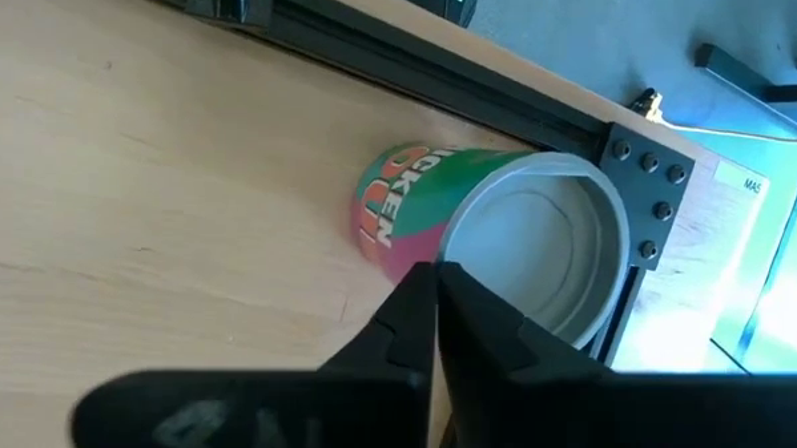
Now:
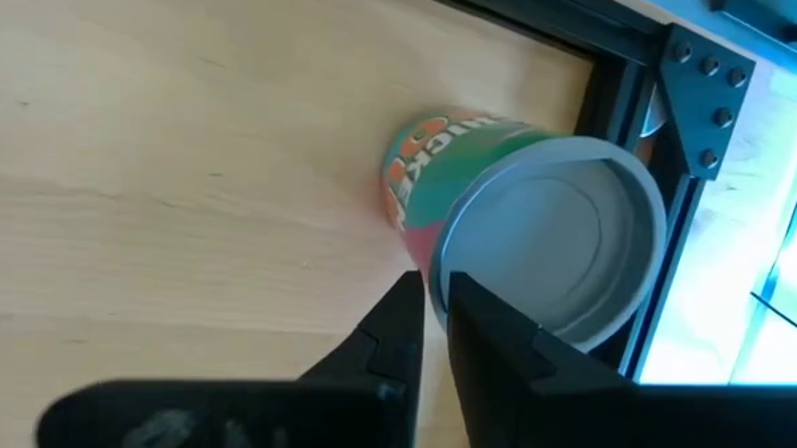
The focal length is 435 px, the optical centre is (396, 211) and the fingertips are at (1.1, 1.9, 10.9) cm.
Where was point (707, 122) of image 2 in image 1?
[647, 215]
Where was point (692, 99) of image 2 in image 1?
[633, 192]
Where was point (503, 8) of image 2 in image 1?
[443, 102]
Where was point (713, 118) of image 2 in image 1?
[653, 212]
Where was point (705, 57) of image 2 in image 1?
[645, 155]
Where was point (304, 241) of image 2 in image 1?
[232, 315]
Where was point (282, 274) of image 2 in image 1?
[206, 348]
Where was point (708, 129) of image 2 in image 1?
[648, 221]
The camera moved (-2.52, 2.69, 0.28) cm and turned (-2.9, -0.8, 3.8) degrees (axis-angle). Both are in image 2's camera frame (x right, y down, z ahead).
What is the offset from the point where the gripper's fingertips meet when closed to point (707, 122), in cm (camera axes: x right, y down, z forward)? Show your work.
Match in image 1: (647, 215)
Lens distortion: small
With the camera's turn undone = (647, 215) rotated by (2.9, 0.8, -3.8) degrees = (655, 176)
Shift in y = 176 - 122 = 54 px
Pixels from centre = 176 - 211 = -35 px
Depth = (focal length * move down - pixels from centre * move ahead) / shift = (435 * 2.69 - (-35) * 0.28) / 54 = (1170.15 - (-9.8)) / 54 = 1179.95 / 54 = 21.9 cm
Right of the camera ≈ 15.9 cm
Down from the camera ≈ -4.5 cm
Offset = (right, down, depth) - fingertips = (15.9, -4.5, 21.9) - (1.1, 1.9, 10.9) = (14.8, -6.4, 11.0) cm
Between the fingers? no
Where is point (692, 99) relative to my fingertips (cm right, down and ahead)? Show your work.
Match in image 1: (633, 192)
Lens distortion: small
With the camera's turn undone = (633, 192) rotated by (2.9, 0.8, -3.8) degrees = (639, 154)
Shift in y = 154 - 99 = 55 px
Pixels from centre = 154 - 211 = -57 px
Depth = (focal length * move down - pixels from centre * move ahead) / shift = (435 * 2.69 - (-57) * 0.28) / 55 = (1170.15 - (-15.96)) / 55 = 1186.11 / 55 = 21.6 cm
Right of the camera ≈ 14.9 cm
Down from the camera ≈ -5.7 cm
Offset = (right, down, depth) - fingertips = (14.9, -5.7, 21.6) - (1.1, 1.9, 10.9) = (13.8, -7.6, 10.7) cm
Between the fingers? no
